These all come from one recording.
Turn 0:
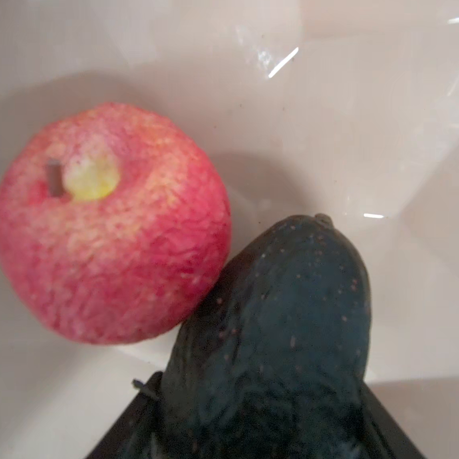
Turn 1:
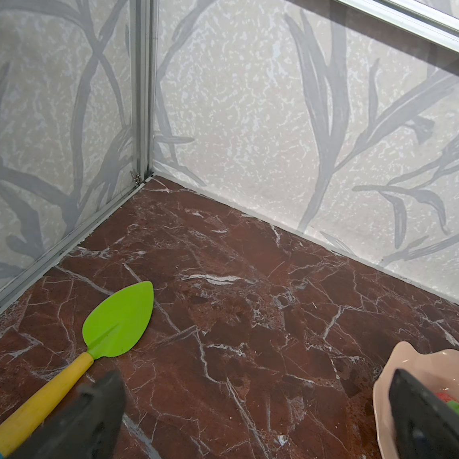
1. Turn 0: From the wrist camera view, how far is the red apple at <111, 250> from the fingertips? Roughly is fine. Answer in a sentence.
Distance is 3 in.
